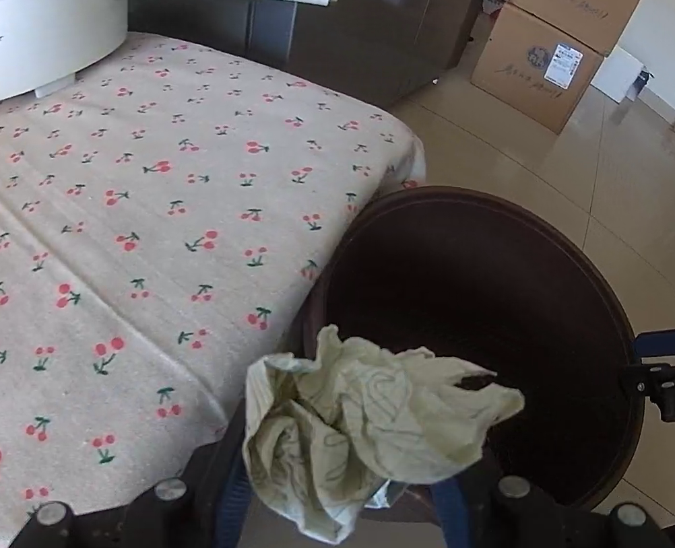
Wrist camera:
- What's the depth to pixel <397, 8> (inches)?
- 23.3 in or so.
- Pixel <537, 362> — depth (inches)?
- Looks like 14.2 in.
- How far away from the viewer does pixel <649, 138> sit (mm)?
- Depth: 1445 mm.
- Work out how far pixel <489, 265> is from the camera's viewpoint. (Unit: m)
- 0.356 m, roughly.
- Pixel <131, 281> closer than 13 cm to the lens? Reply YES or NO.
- NO
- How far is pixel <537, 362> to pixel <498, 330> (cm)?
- Roughly 5.2 cm in a straight line.
